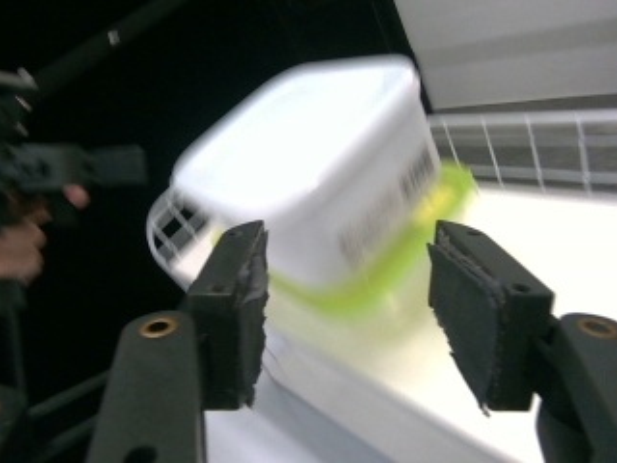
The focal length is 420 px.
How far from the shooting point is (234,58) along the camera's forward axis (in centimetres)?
127.0

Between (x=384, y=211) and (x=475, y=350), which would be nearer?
(x=475, y=350)

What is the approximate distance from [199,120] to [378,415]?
40.99 inches

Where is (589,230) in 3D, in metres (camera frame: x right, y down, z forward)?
(0.159, -0.001, 0.234)

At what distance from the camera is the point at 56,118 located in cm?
99.1

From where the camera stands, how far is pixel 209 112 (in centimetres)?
124.2

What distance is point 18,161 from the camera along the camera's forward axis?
0.794 feet

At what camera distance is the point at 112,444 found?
0.162 feet

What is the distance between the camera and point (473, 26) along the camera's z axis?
5.395ft

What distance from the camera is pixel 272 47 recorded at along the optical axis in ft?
4.44

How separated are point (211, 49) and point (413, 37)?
0.99m

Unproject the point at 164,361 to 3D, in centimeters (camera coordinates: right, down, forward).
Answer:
(-2.1, 1.9, 6.3)

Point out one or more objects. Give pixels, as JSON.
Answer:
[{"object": "blurred tub", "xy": [330, 163]}]

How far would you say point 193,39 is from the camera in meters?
1.17

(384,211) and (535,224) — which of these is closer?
(384,211)

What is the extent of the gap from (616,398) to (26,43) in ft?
3.95

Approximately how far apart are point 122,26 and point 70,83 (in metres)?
0.20

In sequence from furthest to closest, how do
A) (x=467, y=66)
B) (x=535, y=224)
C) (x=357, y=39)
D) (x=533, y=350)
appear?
1. (x=467, y=66)
2. (x=357, y=39)
3. (x=535, y=224)
4. (x=533, y=350)
